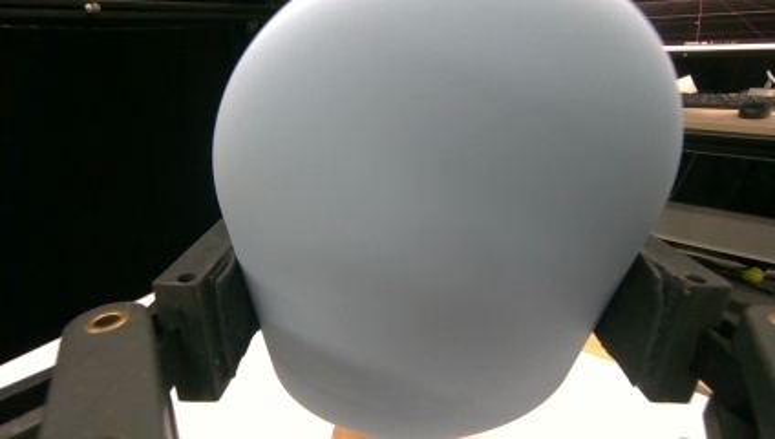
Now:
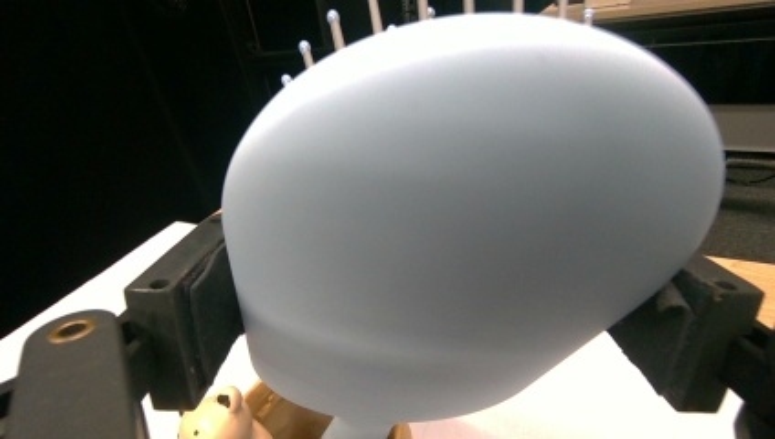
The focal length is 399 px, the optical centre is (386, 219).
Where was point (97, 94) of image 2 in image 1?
[201, 116]
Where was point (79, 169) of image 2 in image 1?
[172, 174]
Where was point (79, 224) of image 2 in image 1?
[159, 220]
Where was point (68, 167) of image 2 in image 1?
[164, 171]
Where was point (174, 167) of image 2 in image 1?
hidden
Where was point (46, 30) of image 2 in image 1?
[179, 62]
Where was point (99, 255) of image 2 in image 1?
[167, 250]
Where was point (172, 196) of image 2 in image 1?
hidden
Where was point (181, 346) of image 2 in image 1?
on the gripper
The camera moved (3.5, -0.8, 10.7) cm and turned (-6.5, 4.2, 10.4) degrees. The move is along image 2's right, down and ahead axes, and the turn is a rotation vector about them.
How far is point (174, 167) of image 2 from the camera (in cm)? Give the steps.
Same point in image 1: hidden, so can't triangulate
Depth ≈ 122.0 cm
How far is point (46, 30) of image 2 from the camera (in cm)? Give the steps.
Same point in image 1: (179, 62)
Lens distortion: small
With the camera's turn undone = (179, 62) rotated by (6.5, -4.2, -10.4) degrees = (97, 46)
Disparity in x = 97 - 46 = 51 px
Pixels from centre = 97 - 386 = -289 px
Depth = (focal length * move right - pixels from centre * move ahead) / disparity = (399 * 3.5 - (-289) * 10.7) / 51 = (1396.5 - (-3092.3)) / 51 = 4488.8 / 51 = 88.0 cm
